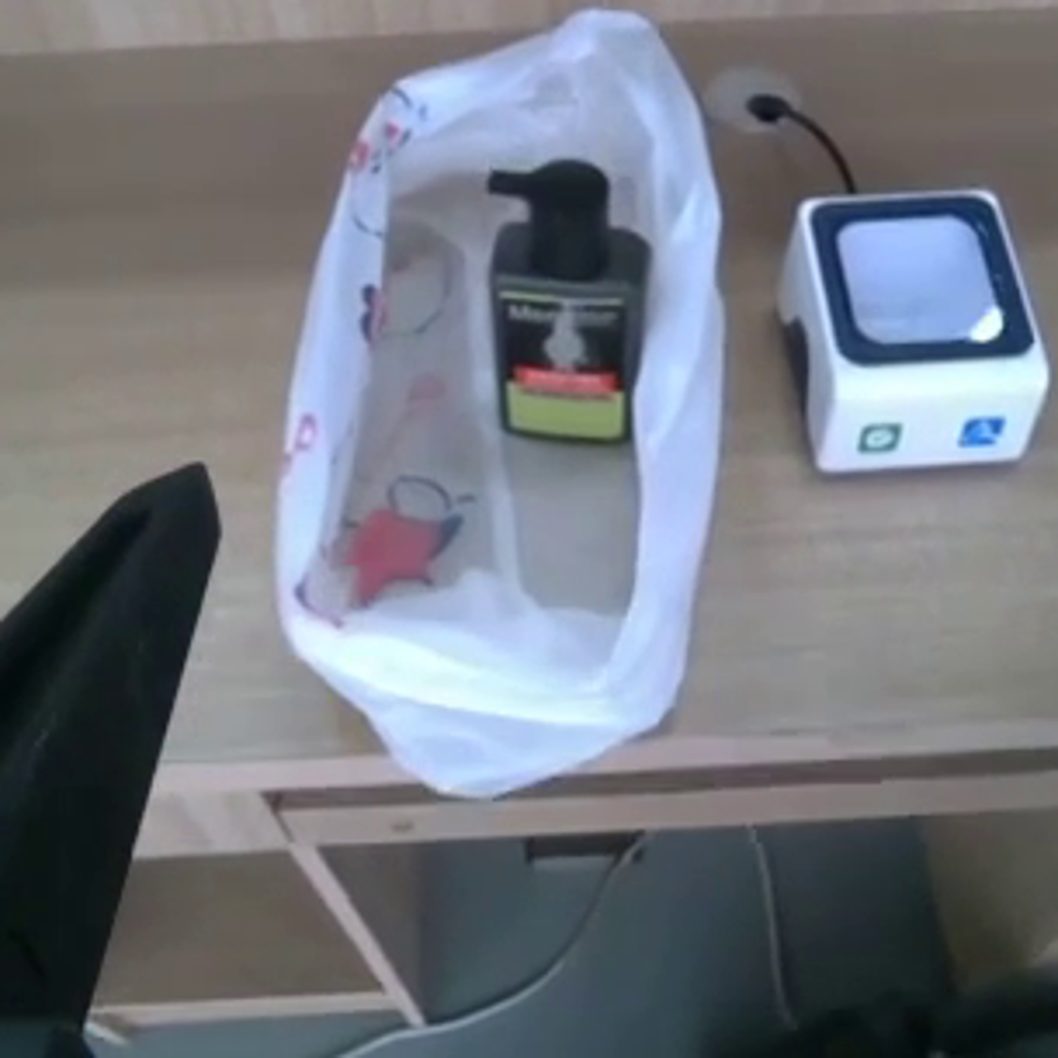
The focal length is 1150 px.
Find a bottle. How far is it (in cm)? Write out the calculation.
Location: (567, 275)
Opposite edges: (494, 304), (643, 300)
Apparent size = √((643 - 494)² + (304 - 300)²) = 149 px
True size ≈ 5.9 cm
Distance = focal length × true size / apparent size = 1150 × 5.9 / 149 = 45.5 cm
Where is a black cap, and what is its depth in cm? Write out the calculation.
Location: (567, 189)
Opposite edges: (548, 164), (548, 275)
Apparent size = 275 - 164 = 111 px
True size ≈ 4.1 cm
Distance = focal length × true size / apparent size = 1150 × 4.1 / 111 = 42.5 cm
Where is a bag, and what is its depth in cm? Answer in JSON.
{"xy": [490, 553], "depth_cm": 49.5}
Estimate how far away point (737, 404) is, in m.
0.54
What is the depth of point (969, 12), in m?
0.71
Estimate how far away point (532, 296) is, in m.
0.45
